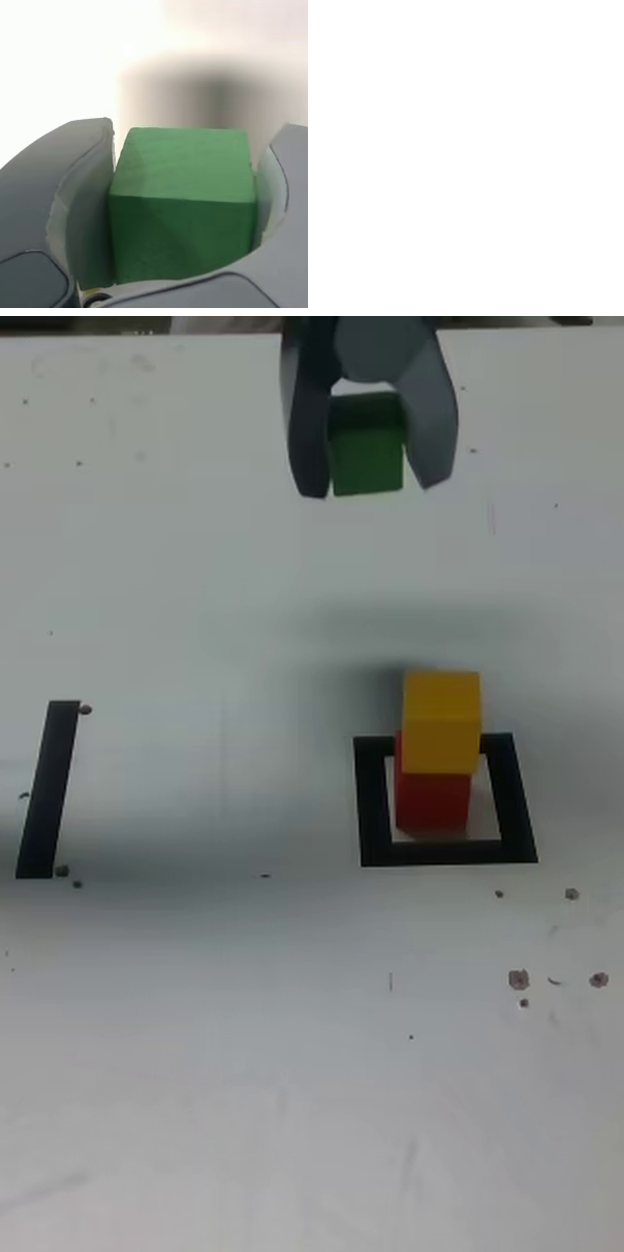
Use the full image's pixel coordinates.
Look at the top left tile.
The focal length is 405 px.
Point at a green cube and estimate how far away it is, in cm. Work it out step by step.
Pixel: (183, 204)
Edges: (108, 205), (255, 205)
Apparent size = 255 - 108 = 147 px
True size ≈ 3.7 cm
Depth = focal length × true size / apparent size = 405 × 3.7 / 147 = 10.2 cm
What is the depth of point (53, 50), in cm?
26.7
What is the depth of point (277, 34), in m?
0.240
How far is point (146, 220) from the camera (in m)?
0.108
